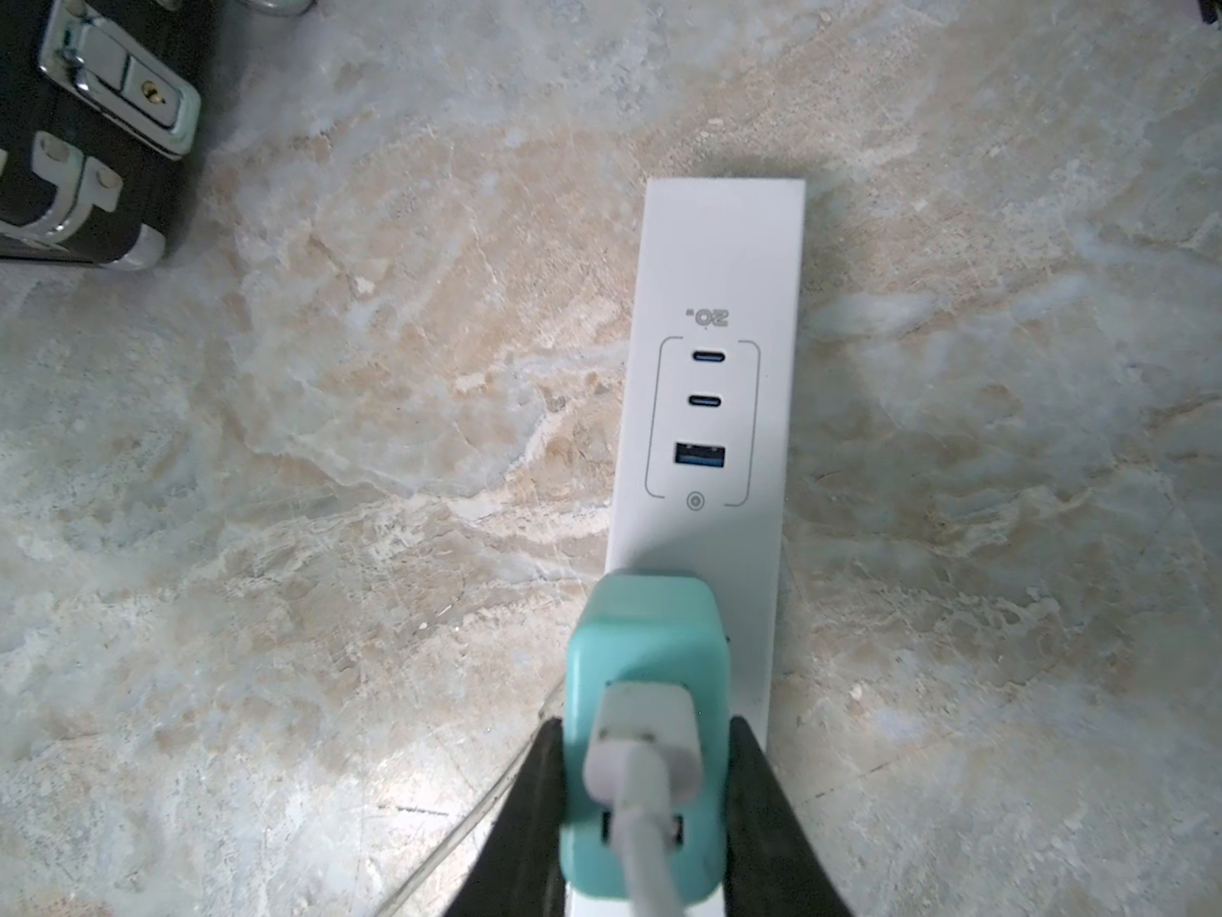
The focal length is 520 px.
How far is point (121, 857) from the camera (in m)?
0.17
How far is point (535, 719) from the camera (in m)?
0.16
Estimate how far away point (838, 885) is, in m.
0.14
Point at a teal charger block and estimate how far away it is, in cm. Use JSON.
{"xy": [651, 635], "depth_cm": 7.9}
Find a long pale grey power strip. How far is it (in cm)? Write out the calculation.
Position in the image: (712, 341)
Endpoints: (617, 450), (785, 462)
Size in the image = sqrt((785 - 617)**2 + (462 - 450)**2) = 168 px
Physical size ~ 4.2 cm
Depth = focal length * physical size / size in the image = 520 * 4.2 / 168 = 13.0 cm
